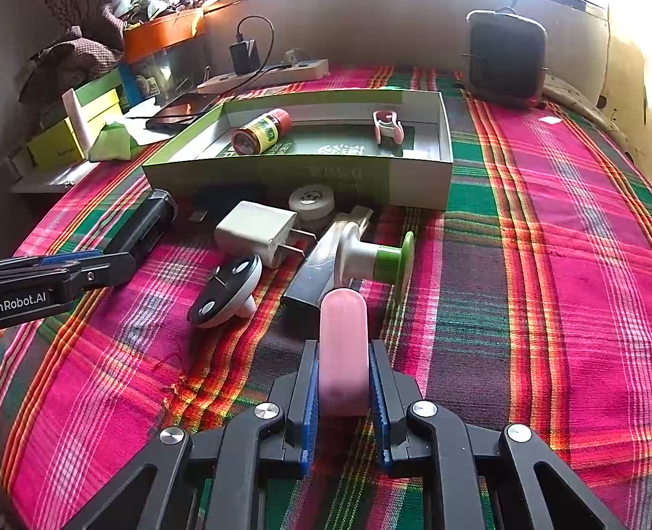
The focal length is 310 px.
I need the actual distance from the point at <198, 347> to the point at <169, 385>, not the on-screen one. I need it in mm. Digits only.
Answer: 25
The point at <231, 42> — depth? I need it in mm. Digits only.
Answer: 594
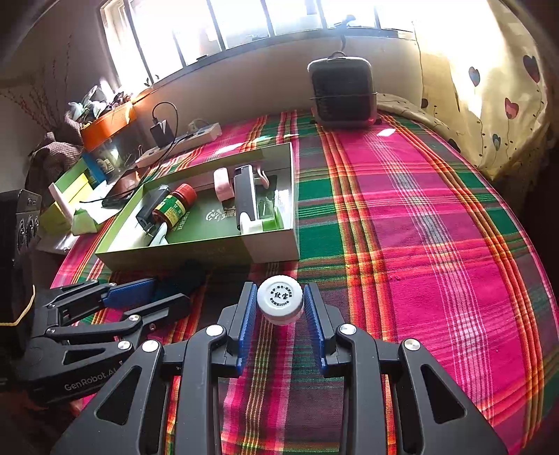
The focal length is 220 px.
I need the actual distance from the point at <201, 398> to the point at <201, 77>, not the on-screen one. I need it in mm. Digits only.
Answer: 688
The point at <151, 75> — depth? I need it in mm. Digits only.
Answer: 473
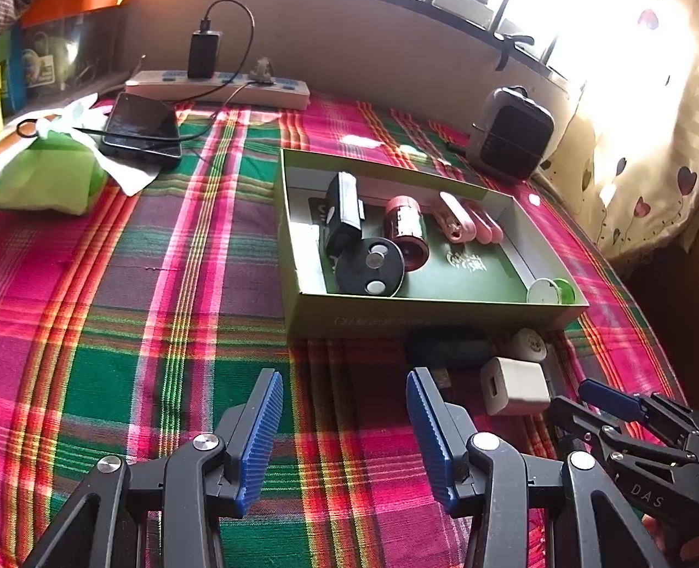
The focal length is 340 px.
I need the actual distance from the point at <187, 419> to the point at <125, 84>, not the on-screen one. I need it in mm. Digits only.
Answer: 435
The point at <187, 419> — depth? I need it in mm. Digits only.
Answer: 127
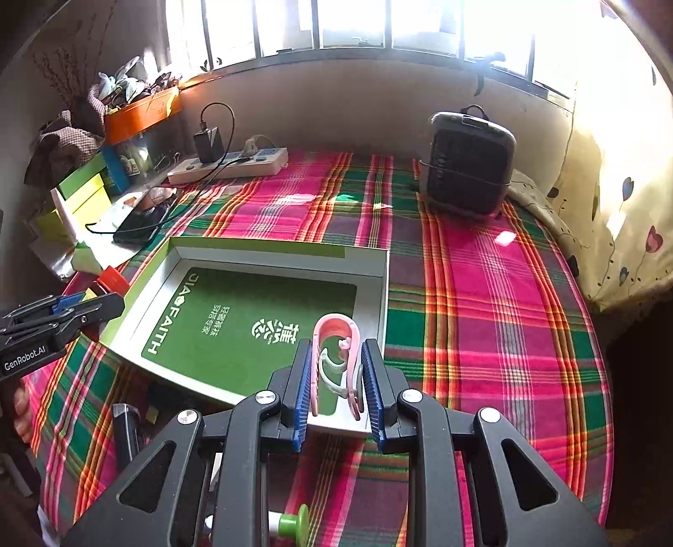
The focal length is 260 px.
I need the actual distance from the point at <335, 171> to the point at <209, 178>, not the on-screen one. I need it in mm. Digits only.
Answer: 239
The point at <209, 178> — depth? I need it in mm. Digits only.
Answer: 419
